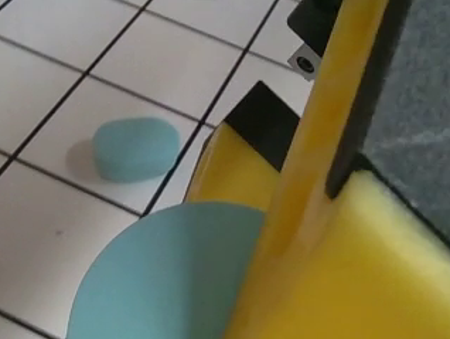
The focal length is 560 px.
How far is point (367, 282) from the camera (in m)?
0.051
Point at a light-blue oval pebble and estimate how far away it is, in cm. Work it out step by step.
Pixel: (136, 151)
Edges: (94, 150), (179, 150)
Apparent size = 179 - 94 = 85 px
Real size: about 5.7 cm
Distance from the camera = focal length * real size / apparent size = 560 * 5.7 / 85 = 37.6 cm
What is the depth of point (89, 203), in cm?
37.0
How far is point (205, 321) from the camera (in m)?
0.074
